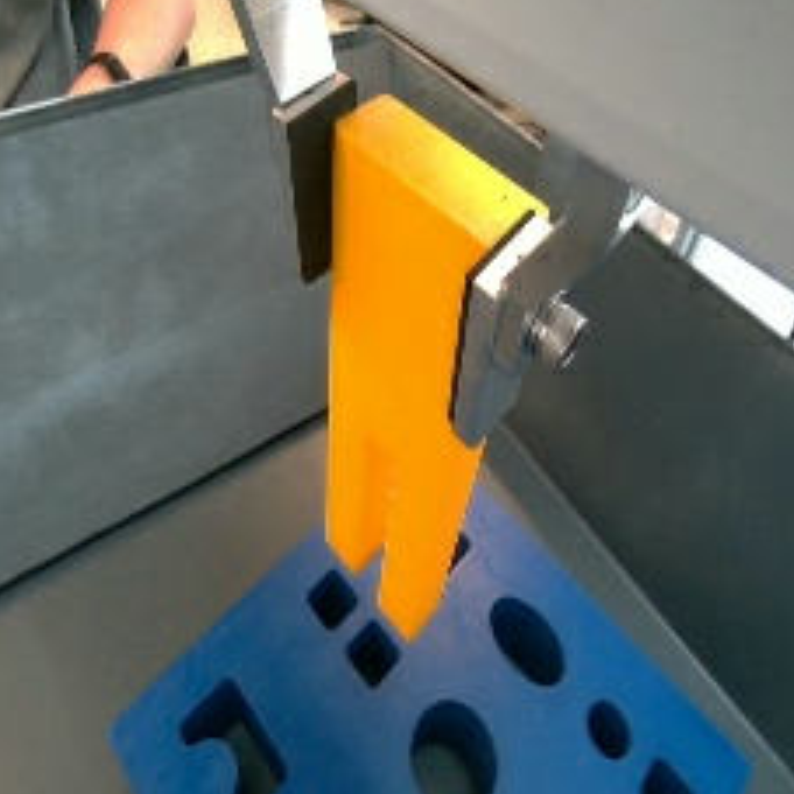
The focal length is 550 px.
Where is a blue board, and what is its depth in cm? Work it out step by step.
Position in the image: (522, 732)
Edge pixels: (155, 683), (669, 683)
Size in the image = 669 - 155 = 514 px
Physical size: about 27.0 cm
Depth = focal length * physical size / size in the image = 550 * 27.0 / 514 = 28.9 cm
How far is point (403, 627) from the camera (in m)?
0.23
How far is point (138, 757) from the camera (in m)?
0.26
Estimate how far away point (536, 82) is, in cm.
7.6
